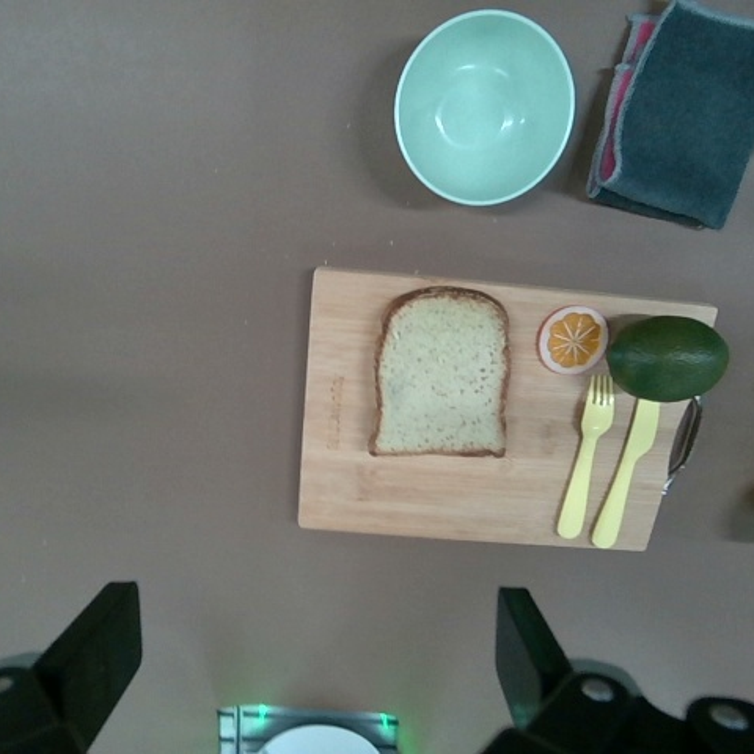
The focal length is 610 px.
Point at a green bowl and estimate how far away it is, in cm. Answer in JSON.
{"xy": [483, 98], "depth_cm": 43.3}
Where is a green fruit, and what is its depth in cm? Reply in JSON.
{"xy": [665, 360], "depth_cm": 44.3}
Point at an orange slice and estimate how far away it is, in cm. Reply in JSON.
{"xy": [574, 330], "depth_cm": 49.1}
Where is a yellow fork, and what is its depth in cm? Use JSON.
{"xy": [599, 412], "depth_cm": 51.0}
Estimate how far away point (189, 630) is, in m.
0.611
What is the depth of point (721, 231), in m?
0.481
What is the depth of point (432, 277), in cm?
49.3
